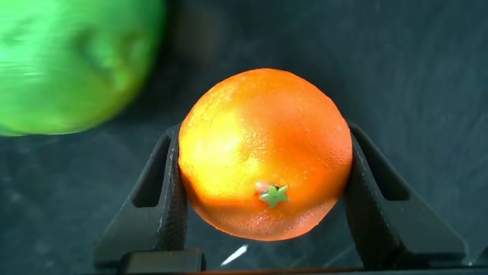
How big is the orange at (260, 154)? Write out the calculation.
Physical size ≈ 6.3 cm
Opposite edges: (179, 154), (351, 154)
Size in pixels = 351 - 179 = 172 px
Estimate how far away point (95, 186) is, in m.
0.14
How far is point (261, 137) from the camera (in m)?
0.08
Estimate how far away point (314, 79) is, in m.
0.17
